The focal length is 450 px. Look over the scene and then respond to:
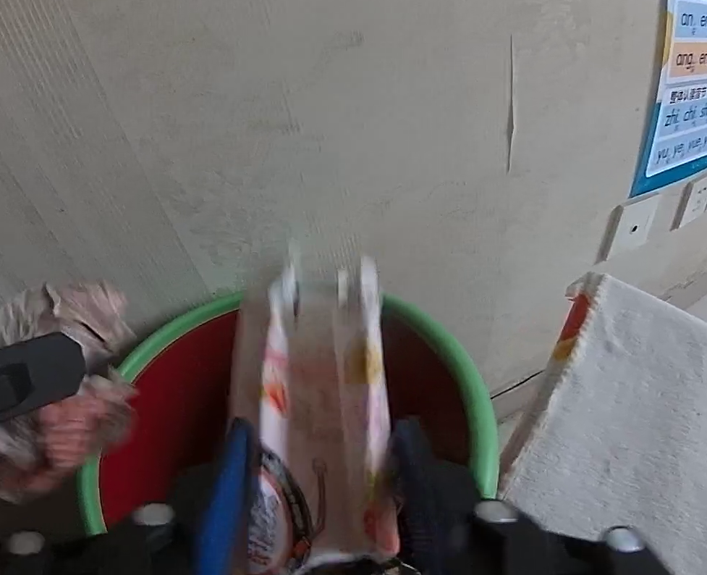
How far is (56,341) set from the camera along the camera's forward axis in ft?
0.331

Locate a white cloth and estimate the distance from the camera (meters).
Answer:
[689,442], 0.205 meters

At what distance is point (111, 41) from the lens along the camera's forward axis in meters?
0.179

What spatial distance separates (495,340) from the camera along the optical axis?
1.705 ft

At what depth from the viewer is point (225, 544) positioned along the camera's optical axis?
2.84 inches

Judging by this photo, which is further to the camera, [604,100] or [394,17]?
[604,100]

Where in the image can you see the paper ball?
[37,442]

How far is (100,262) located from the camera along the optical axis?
0.262m

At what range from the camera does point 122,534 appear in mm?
62

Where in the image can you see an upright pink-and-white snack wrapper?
[320,412]

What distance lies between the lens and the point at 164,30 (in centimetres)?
18.7

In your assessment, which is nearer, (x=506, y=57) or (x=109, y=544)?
(x=109, y=544)

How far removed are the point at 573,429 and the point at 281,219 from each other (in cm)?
23.1

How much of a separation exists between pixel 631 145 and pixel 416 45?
0.281 m

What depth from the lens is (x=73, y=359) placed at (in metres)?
0.105

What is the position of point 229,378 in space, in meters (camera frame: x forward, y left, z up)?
(0.338, 0.098, -0.071)

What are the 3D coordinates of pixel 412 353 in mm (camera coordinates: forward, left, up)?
(263, -35, -39)

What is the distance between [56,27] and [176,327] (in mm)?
209

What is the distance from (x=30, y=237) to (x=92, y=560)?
0.801 feet
